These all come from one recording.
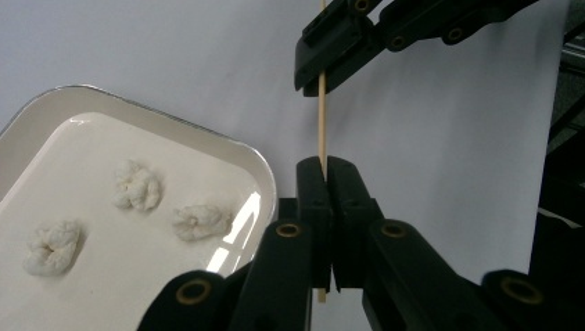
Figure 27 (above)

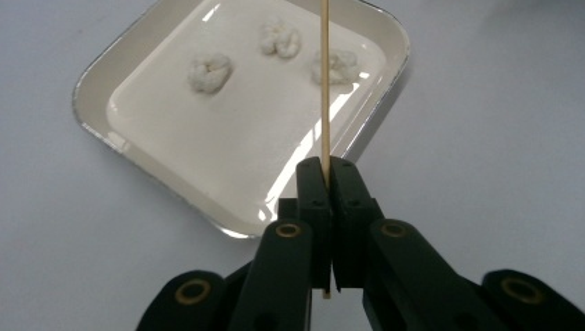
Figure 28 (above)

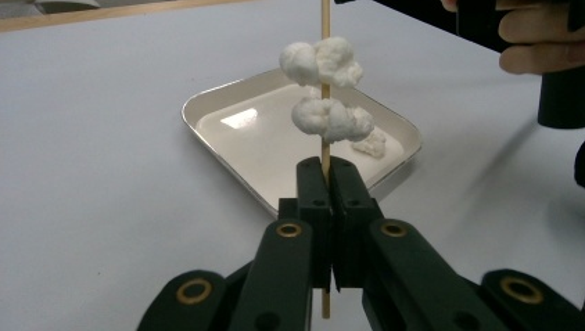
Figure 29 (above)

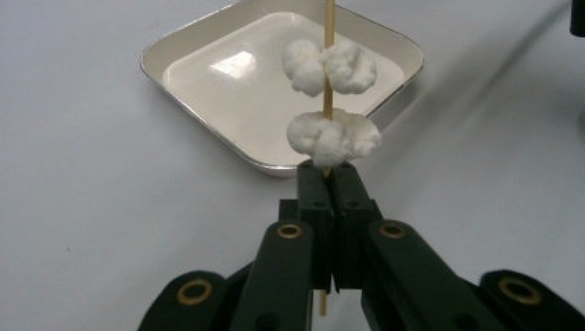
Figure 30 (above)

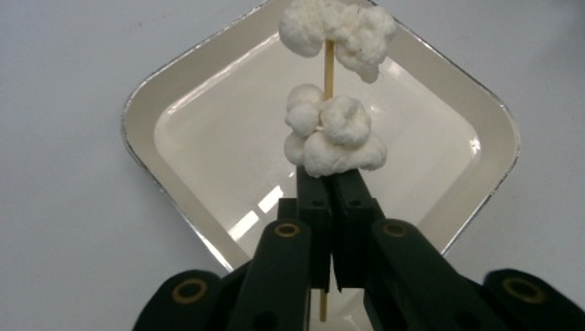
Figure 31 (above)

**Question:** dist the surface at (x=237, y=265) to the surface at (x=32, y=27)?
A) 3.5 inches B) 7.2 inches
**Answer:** B) 7.2 inches

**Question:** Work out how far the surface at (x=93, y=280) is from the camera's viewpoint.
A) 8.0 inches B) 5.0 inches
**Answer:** B) 5.0 inches

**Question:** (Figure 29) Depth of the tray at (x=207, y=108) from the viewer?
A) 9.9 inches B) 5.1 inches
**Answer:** A) 9.9 inches

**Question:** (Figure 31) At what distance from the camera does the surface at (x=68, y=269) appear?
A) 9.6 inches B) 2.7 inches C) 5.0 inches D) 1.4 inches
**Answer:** C) 5.0 inches

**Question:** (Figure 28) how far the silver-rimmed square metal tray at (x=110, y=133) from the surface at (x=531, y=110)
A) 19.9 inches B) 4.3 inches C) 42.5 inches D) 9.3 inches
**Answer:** D) 9.3 inches

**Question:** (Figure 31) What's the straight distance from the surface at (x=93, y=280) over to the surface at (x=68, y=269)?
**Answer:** 0.5 inches

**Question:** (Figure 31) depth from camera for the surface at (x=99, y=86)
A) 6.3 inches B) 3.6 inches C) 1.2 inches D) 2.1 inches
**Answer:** A) 6.3 inches

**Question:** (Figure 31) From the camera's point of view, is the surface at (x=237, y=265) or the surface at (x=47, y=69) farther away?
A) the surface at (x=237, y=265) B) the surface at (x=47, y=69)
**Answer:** B) the surface at (x=47, y=69)

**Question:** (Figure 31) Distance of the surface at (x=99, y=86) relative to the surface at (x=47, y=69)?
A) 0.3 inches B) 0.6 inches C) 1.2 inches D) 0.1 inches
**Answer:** C) 1.2 inches

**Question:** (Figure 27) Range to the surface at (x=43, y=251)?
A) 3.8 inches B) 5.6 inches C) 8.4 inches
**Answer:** B) 5.6 inches

